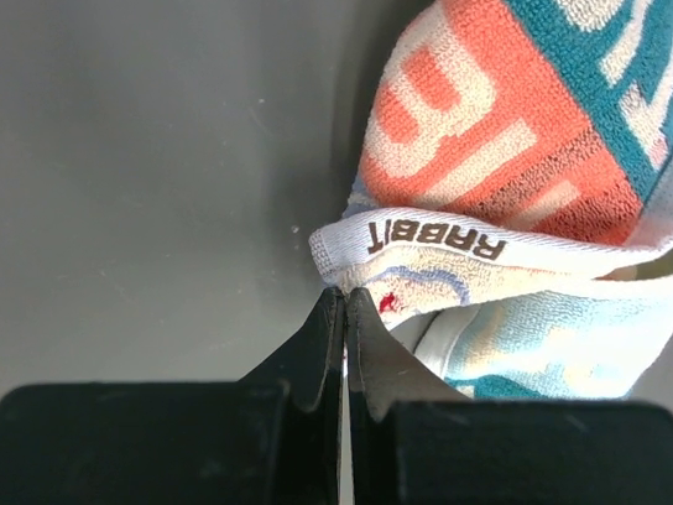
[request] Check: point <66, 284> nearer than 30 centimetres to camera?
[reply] Yes.
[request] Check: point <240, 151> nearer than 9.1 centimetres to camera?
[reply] No.
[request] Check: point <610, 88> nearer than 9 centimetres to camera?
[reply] No.
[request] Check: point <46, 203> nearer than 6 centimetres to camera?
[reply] No.
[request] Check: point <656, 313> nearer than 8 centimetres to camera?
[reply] No.
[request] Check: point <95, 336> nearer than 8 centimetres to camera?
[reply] No.
